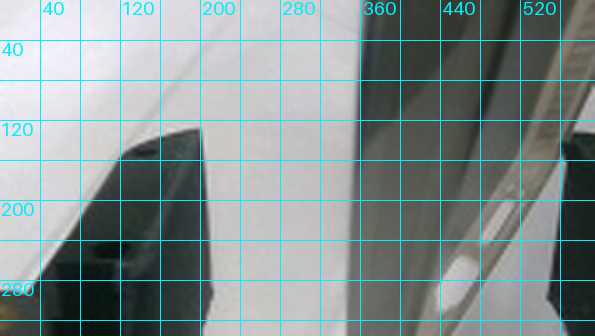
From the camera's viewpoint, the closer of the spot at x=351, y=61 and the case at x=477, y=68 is the case at x=477, y=68.
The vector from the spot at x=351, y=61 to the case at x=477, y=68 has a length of 167 mm.
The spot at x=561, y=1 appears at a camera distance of 128 mm.
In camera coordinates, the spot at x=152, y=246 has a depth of 86 mm.
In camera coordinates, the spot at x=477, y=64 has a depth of 101 mm.
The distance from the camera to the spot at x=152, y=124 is 232 mm.
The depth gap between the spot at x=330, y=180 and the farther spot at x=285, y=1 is 43 mm.
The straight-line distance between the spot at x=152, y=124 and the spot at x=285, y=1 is 75 mm.
